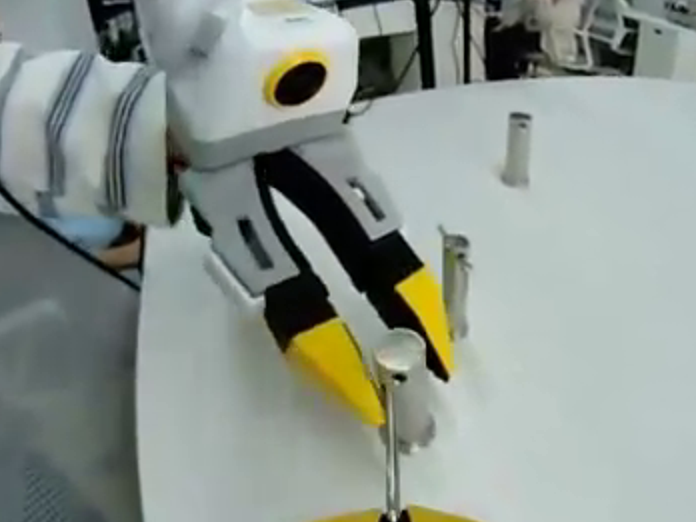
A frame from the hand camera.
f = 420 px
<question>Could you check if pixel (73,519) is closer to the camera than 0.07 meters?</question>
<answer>Nope.</answer>
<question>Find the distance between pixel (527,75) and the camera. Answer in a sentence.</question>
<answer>It's roughly 2.160 meters from the lens.</answer>
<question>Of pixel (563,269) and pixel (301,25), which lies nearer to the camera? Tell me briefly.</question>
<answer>Looks like pixel (301,25).</answer>
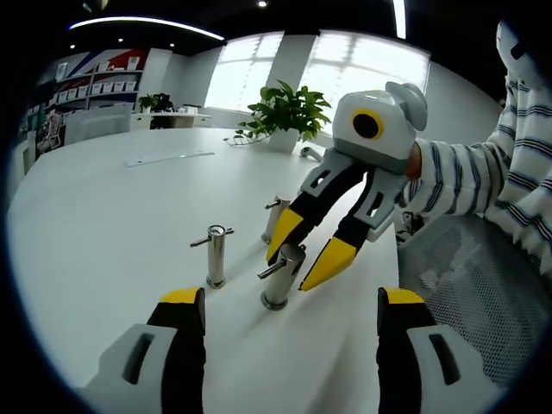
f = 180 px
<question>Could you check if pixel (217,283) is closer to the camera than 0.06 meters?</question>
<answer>Nope.</answer>
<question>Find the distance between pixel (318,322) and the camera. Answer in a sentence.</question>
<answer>It's roughly 0.148 meters from the lens.</answer>
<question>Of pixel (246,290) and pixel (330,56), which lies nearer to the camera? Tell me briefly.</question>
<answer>Looks like pixel (246,290).</answer>
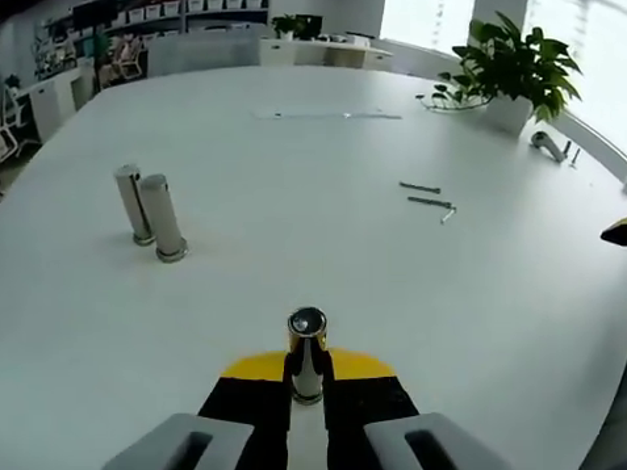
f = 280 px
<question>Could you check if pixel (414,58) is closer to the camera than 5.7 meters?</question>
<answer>Yep.</answer>
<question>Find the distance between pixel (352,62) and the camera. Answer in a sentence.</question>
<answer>It's roughly 2.813 meters from the lens.</answer>
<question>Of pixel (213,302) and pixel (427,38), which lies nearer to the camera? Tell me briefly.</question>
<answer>Looks like pixel (213,302).</answer>
